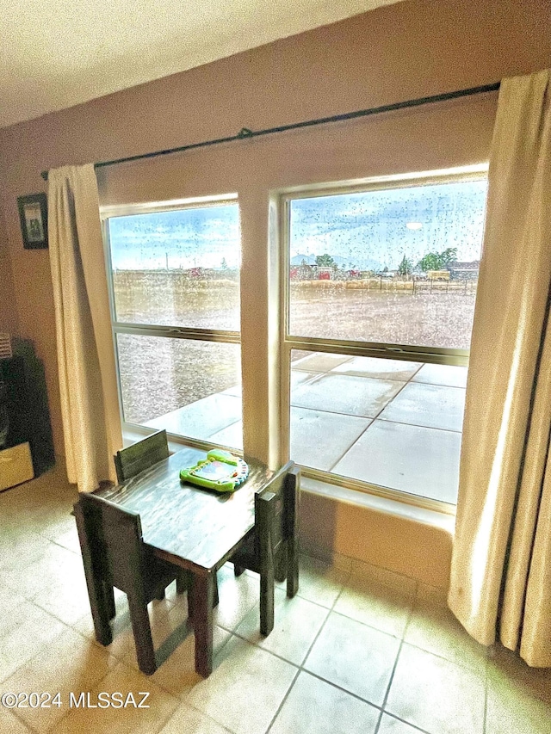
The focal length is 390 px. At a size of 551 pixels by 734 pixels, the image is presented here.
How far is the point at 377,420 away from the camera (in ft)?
9.45

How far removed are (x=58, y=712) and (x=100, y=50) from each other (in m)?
2.64

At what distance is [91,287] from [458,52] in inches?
80.9

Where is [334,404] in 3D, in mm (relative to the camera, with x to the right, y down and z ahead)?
(456, 286, 3006)

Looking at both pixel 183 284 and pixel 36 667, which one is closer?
pixel 36 667

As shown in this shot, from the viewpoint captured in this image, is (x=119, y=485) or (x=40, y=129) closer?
(x=119, y=485)

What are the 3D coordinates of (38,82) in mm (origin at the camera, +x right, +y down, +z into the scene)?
(-1239, -1489, 2031)

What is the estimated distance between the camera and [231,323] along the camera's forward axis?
2211mm

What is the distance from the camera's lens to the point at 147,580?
55.9 inches

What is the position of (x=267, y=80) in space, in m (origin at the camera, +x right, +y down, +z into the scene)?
(-0.04, -1.24, 1.68)

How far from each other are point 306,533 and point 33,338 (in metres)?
2.34

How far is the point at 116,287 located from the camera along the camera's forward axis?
8.58 ft

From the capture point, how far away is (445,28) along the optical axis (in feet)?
4.42

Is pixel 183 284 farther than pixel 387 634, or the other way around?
pixel 183 284

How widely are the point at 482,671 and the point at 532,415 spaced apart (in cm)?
98

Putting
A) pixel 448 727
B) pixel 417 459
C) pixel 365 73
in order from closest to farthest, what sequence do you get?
pixel 448 727 < pixel 365 73 < pixel 417 459

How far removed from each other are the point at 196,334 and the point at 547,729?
218cm

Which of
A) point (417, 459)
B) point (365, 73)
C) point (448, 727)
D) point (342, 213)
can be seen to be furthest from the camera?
point (417, 459)

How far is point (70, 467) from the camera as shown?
8.71 ft

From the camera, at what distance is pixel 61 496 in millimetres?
2588

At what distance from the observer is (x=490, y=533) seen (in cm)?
144

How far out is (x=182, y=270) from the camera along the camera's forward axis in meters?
2.36

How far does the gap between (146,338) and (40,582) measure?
1455 mm
